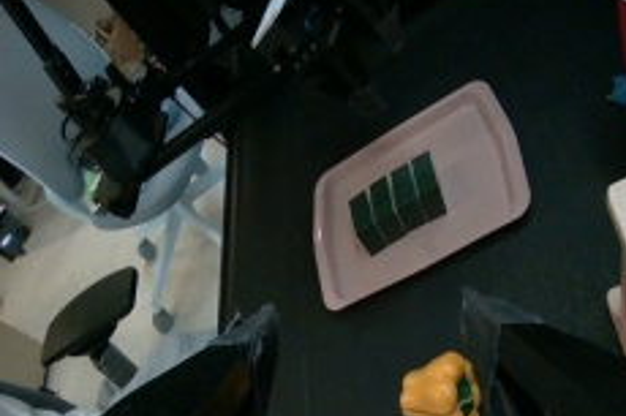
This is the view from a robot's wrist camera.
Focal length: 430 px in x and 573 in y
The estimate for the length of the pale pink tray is two hundred twenty-nine millimetres.
